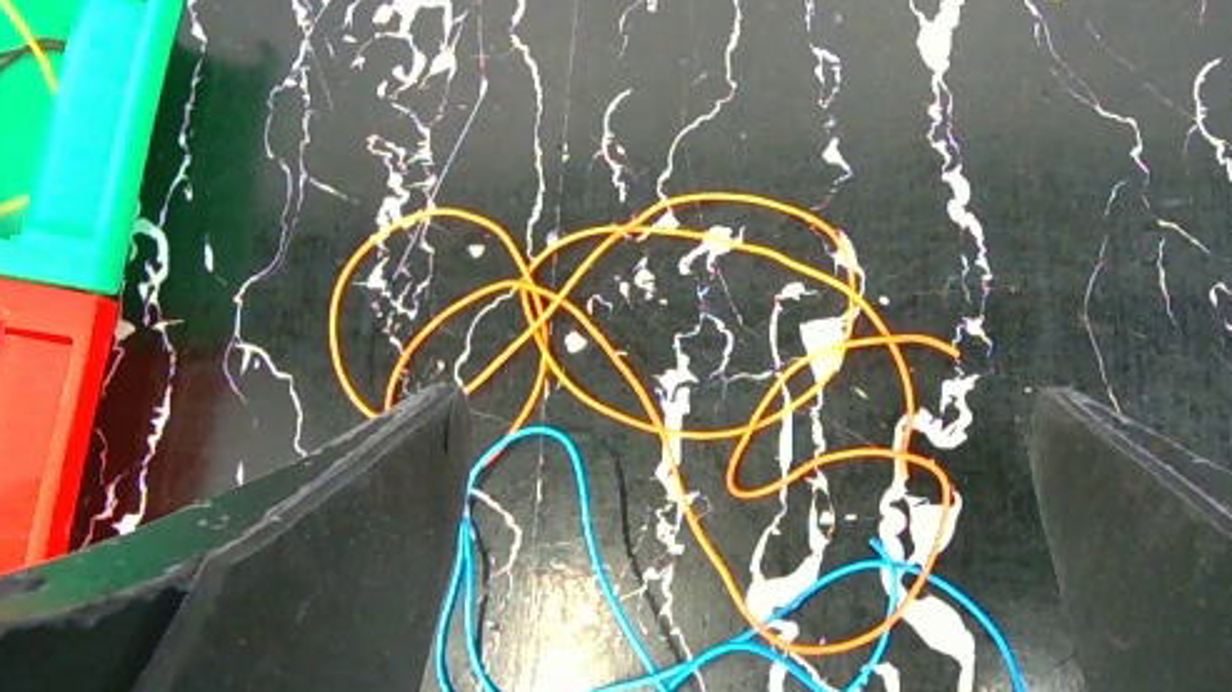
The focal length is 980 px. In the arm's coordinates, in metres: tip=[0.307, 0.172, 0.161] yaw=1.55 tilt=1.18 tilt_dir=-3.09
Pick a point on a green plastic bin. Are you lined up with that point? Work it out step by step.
Green plastic bin: at (68, 148)
Where the gripper would land if lowered straight down: (851, 499)
Offset right in the image ≈ -0.244 m
Offset up in the image ≈ 0.114 m
Image right, in the arm's axes = (cos(yaw), sin(yaw)) = (cos(1.55), sin(1.55)) = (0.021, 1.000)
Image up, in the arm's axes = (-sin(yaw), cos(yaw)) = (-1.000, 0.021)
Move = offset right · image right + offset up · image up = -0.244 · (0.021, 1.000) + 0.114 · (-1.000, 0.021) = (-0.119, -0.242) m
Target = tip + move = (0.307, 0.172) + (-0.119, -0.242) = (0.188, -0.070) m
Distance to move = √((-0.119)² + (-0.242)²) = 0.270 m
Lined up (within 0.02 m)? 0.270 ≥ 0.02, so no
